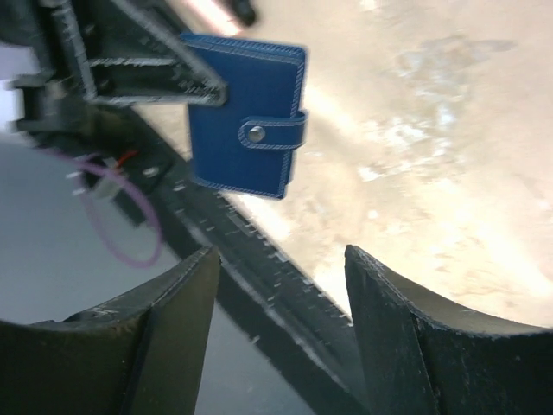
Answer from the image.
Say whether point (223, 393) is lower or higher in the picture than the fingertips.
Lower.
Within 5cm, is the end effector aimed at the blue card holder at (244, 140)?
Yep.
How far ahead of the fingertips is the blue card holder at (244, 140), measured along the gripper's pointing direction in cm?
About 10.2cm.
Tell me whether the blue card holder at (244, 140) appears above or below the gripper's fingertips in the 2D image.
Above.
